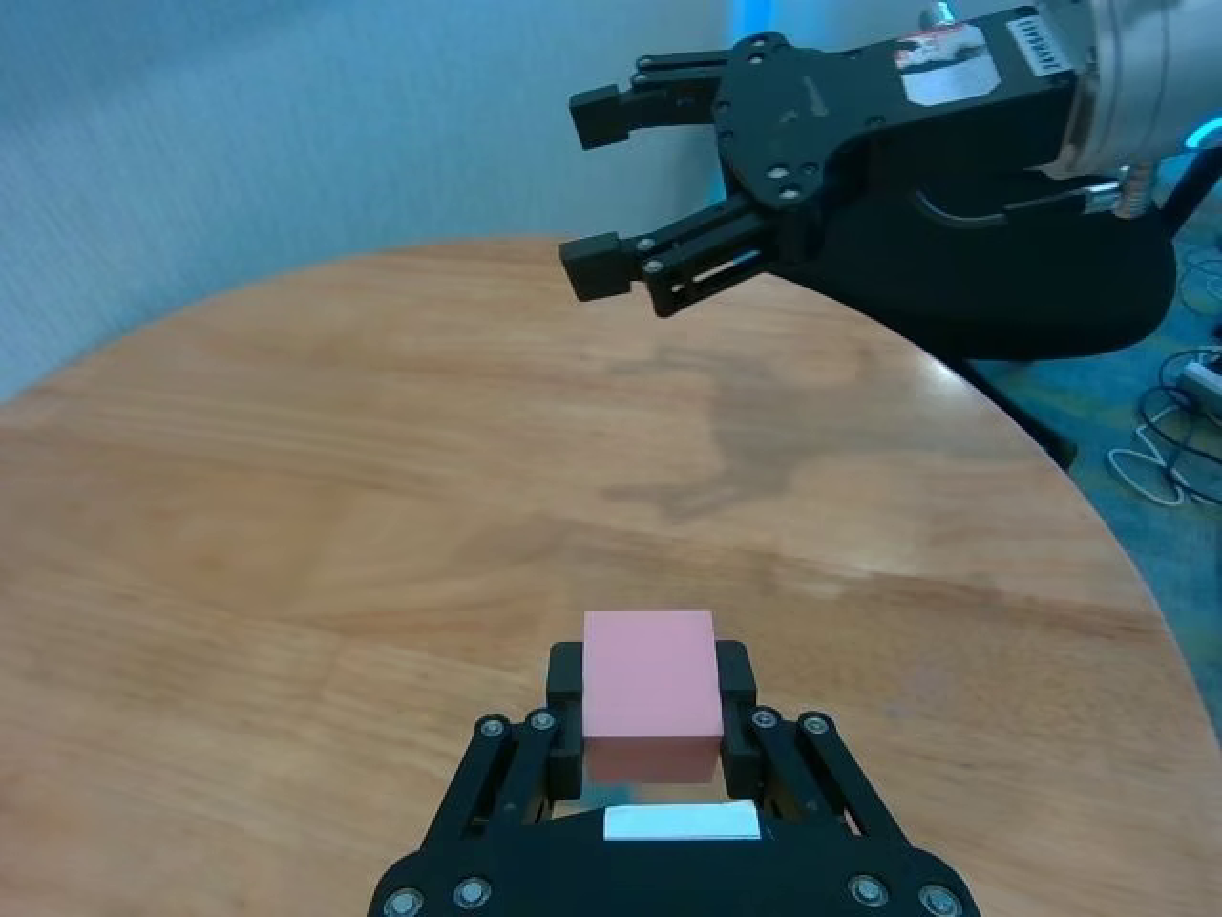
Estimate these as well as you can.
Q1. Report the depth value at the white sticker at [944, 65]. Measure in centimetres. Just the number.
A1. 22

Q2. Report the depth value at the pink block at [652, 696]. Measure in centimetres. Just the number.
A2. 16

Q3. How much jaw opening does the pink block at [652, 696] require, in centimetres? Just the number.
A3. 3

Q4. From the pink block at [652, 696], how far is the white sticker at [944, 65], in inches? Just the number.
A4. 8

